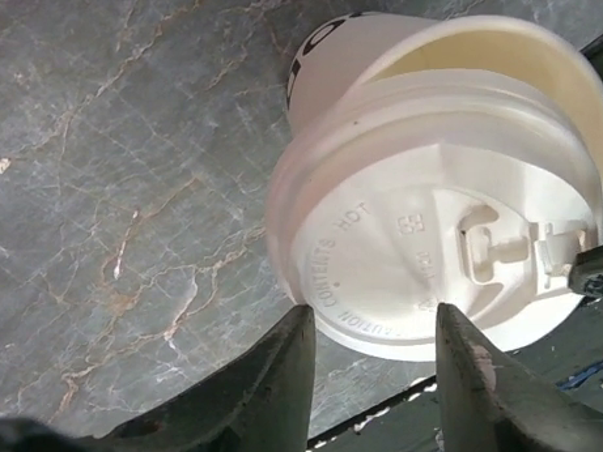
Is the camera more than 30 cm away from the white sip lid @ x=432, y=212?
Nope

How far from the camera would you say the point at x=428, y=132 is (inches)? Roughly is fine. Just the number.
5

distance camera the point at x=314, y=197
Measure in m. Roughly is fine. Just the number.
0.13

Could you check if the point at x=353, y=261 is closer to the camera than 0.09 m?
Nope

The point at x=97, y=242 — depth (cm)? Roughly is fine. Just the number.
25

